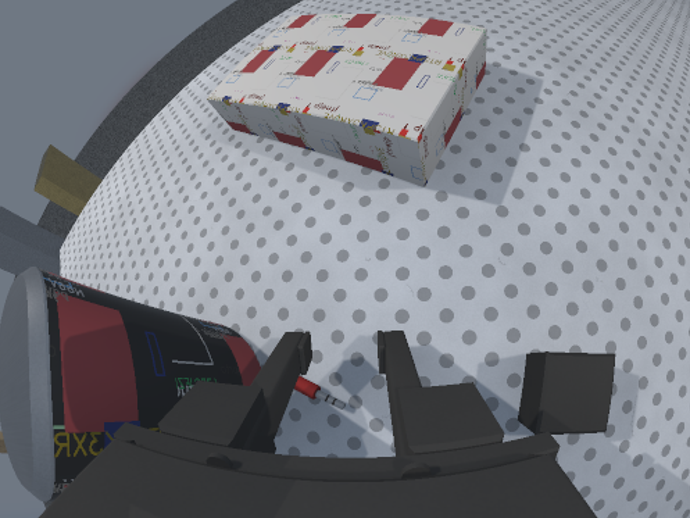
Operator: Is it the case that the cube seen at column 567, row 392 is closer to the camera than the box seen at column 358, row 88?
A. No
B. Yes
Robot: B
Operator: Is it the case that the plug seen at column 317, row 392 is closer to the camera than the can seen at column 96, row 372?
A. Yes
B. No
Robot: B
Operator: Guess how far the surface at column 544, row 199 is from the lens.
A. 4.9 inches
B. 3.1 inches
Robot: A
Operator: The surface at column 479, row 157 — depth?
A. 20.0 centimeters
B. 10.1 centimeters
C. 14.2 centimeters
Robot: C
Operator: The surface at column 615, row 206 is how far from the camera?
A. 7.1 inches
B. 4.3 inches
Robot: B
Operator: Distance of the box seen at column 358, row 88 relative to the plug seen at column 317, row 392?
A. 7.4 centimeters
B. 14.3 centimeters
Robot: B
